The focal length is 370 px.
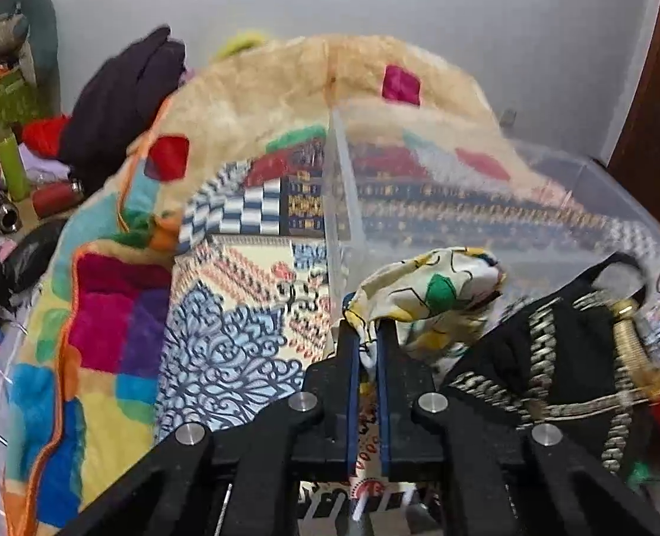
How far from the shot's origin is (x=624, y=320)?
0.377 feet

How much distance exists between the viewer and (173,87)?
0.66 meters

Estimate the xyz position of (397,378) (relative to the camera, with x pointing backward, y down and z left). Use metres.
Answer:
(-0.089, 0.028, -0.017)

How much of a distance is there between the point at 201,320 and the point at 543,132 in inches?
83.87

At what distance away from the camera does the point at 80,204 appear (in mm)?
647

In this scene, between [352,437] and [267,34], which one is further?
[267,34]

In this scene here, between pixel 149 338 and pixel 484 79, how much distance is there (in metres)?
1.75

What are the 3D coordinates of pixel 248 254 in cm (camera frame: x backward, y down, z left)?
(-24.1, -0.9, 5.5)

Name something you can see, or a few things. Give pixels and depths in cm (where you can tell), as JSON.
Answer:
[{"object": "yellow patterned cloth", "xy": [431, 292], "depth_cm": 11.4}, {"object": "clear plastic bin", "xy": [345, 188]}, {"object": "tan blanket", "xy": [321, 75], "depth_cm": 62.7}]

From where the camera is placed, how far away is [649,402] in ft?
0.33

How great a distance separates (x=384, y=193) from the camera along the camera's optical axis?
0.31 metres

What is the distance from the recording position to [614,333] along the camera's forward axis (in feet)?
0.37

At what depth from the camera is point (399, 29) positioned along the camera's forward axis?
1283 millimetres

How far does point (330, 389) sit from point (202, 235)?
0.20 metres

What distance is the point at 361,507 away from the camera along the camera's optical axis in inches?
5.14

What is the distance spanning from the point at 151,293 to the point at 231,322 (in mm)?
257

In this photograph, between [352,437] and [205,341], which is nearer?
[352,437]

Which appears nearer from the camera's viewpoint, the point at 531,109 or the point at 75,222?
the point at 75,222
